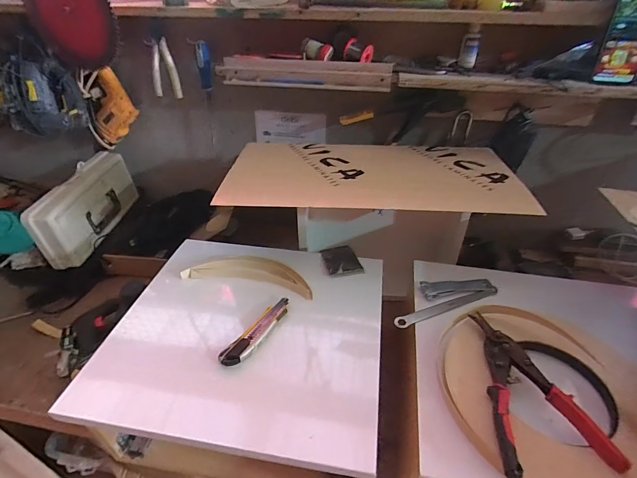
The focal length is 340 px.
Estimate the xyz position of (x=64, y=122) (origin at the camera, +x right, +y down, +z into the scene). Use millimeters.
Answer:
(-736, -336, 994)

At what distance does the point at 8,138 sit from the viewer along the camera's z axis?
4.566ft

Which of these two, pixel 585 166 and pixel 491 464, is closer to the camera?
pixel 491 464

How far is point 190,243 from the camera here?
2.582 ft

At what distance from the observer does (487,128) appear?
0.940 m

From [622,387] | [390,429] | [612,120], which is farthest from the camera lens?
[612,120]

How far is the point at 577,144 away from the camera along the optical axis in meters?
0.945

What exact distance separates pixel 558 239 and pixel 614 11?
2.042ft

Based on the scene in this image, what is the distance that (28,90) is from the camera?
37.37 inches

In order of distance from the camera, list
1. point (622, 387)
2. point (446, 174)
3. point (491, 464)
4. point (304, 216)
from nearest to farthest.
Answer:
1. point (491, 464)
2. point (622, 387)
3. point (446, 174)
4. point (304, 216)

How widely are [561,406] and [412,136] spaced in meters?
0.768

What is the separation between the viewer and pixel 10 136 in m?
1.395

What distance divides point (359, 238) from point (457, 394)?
524 mm

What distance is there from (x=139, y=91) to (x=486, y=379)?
1.167 meters

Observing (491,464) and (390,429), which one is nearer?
(491,464)

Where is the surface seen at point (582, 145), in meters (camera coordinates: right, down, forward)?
(0.722, -0.255, 0.940)

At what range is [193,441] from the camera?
46.9 cm

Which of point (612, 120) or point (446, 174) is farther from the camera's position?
point (612, 120)

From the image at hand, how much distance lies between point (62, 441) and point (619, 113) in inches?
72.03

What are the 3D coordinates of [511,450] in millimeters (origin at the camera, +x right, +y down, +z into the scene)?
(225, 247, 400)

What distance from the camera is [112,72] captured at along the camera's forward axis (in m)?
0.964

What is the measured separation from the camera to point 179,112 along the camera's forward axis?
1057mm

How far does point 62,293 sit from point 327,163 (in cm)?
85.5
